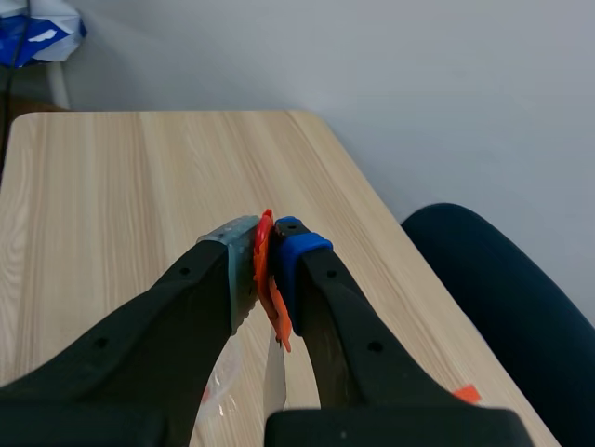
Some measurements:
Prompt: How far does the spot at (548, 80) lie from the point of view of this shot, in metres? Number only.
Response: 0.700

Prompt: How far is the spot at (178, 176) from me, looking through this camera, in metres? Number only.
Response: 0.606

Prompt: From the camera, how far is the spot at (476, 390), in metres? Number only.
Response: 0.461

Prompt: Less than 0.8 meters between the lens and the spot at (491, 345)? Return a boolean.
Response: true

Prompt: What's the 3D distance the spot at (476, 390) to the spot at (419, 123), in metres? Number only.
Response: 0.562

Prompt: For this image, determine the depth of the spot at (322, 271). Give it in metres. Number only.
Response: 0.090

